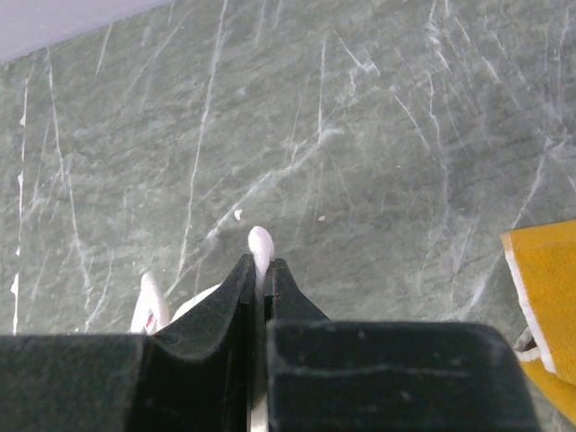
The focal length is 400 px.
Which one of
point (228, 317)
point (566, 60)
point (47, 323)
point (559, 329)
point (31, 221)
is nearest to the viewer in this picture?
point (228, 317)

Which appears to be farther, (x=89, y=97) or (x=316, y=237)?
(x=89, y=97)

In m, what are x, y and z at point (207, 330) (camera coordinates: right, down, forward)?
(-0.016, 0.023, 0.080)

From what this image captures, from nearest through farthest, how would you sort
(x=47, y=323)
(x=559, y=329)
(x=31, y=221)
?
(x=559, y=329) < (x=47, y=323) < (x=31, y=221)

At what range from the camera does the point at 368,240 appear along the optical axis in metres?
0.325

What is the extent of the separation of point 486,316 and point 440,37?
0.229 m

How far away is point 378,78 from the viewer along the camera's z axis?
1.151 feet

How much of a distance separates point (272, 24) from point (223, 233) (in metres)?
0.209

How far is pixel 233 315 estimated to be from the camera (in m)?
0.089

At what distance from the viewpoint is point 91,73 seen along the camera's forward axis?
44.9 cm

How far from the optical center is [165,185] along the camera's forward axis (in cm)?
39.0

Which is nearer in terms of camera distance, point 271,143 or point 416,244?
point 416,244

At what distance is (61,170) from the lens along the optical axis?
432 mm

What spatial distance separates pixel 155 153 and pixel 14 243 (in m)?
0.192

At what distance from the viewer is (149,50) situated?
0.431 metres

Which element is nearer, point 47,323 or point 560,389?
point 560,389

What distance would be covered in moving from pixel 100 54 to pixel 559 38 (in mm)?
447

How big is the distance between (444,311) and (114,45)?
0.432 meters

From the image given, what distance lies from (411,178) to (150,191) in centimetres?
24.5

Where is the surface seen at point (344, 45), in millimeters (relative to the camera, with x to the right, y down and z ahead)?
(51, -155, 366)

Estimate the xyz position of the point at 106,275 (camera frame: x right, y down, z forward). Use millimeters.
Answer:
(-177, 58, 389)

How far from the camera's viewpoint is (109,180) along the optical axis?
41.1cm

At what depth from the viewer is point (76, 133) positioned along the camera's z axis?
0.437 meters
